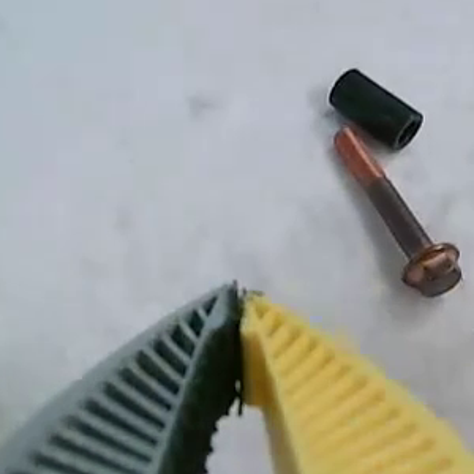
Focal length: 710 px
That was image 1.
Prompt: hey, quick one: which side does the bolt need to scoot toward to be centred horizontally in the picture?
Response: left

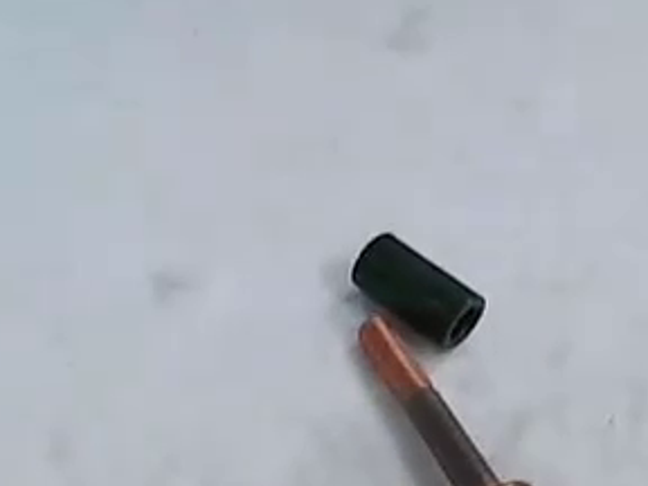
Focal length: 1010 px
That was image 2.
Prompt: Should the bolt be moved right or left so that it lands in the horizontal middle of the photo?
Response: left

